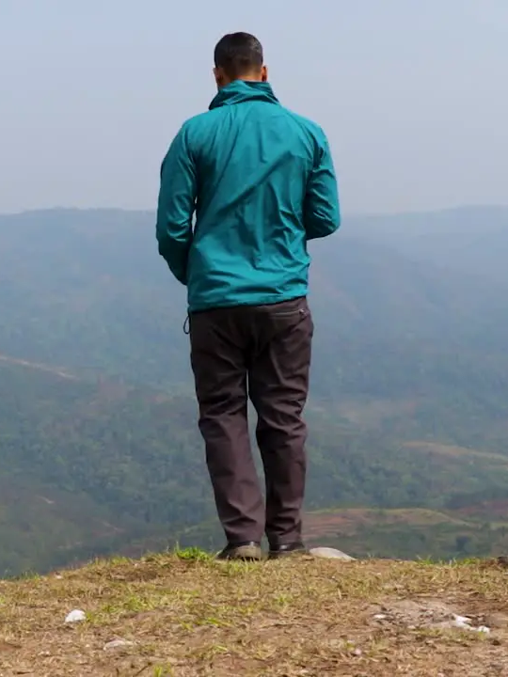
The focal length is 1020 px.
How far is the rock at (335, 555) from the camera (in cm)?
743.9
